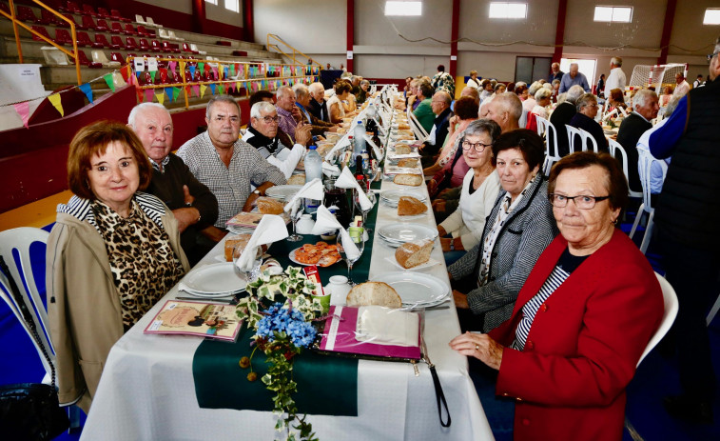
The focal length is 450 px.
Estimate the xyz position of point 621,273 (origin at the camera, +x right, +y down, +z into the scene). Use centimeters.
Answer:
(63, 13, 109)

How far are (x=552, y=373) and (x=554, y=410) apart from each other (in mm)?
149

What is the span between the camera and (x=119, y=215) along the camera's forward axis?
1.59 m

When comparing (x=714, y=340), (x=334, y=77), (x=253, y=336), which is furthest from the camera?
(x=334, y=77)

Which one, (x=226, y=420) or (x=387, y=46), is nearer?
(x=226, y=420)

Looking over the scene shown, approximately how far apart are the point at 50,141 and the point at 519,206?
532cm

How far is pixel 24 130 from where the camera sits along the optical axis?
4.63 m

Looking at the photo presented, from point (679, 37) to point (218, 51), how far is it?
54.5 ft

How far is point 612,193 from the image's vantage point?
1236 mm

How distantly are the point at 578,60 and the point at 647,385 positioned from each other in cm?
1849

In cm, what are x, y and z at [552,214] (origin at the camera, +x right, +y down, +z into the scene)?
(71, -2, 166)

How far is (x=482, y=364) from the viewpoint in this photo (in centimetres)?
168

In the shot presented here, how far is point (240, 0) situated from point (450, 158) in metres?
16.7

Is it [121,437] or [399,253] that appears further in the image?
[399,253]

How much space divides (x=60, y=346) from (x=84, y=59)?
7.99 metres

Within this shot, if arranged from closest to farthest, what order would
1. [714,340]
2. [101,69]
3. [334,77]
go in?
[714,340]
[101,69]
[334,77]

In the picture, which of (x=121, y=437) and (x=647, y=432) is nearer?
(x=121, y=437)

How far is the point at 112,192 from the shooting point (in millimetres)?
1558

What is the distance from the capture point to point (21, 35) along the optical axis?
712cm

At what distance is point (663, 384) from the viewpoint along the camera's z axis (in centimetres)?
216

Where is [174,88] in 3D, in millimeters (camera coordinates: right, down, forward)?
(-2878, -2052, 6969)

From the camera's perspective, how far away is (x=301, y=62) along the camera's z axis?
18281mm

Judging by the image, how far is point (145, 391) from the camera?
112 cm
